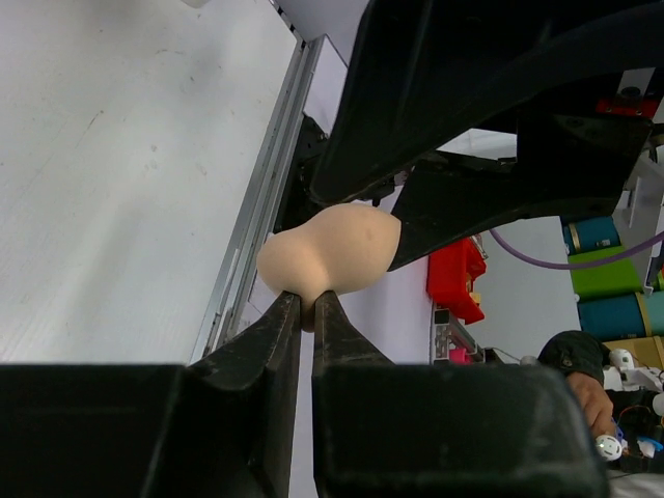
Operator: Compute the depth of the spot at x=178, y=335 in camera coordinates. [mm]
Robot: 339 mm
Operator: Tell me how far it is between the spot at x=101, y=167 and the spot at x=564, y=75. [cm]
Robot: 31.0 cm
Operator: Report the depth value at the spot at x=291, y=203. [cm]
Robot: 49.5 cm
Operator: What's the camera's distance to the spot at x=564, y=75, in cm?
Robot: 11.3 cm
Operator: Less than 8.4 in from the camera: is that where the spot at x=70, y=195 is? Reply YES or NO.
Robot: NO
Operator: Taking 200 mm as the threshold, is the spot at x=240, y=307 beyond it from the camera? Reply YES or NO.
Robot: YES
